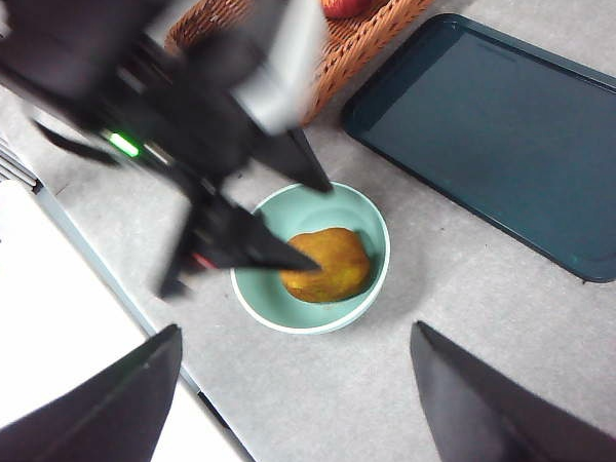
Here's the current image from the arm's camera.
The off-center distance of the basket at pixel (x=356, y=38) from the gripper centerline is 5 centimeters right.
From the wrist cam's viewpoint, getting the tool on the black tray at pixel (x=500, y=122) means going up.
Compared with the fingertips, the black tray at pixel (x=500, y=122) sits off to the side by 17 centimeters right.
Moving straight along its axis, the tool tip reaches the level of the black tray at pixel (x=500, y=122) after 30 centimeters.
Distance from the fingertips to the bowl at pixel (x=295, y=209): 26 centimeters.
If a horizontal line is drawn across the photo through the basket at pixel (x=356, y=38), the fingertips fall below it.
